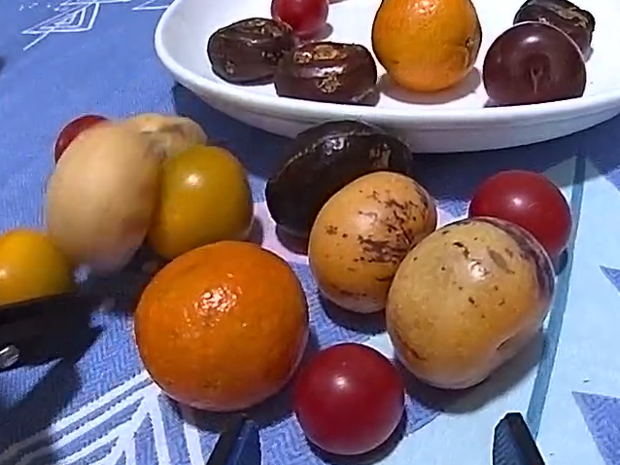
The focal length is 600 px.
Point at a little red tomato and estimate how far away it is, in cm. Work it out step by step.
Position in the image: (345, 388)
Edge pixels: (324, 348), (374, 448)
Size in the image = √((374 − 324)² + (448 − 348)²) = 112 px
Physical size ≈ 2.6 cm
Distance = focal length × physical size ÷ size in the image = 600 × 2.6 ÷ 112 = 13.9 cm
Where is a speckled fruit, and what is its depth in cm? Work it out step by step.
Position in the image: (469, 296)
Edge pixels: (396, 352), (540, 244)
Size in the image = √((540 − 396)² + (352 − 244)²) = 180 px
Physical size ≈ 4.3 cm
Distance = focal length × physical size ÷ size in the image = 600 × 4.3 ÷ 180 = 14.3 cm
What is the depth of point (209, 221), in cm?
17.5
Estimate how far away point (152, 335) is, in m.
0.14
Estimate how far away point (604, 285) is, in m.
0.18
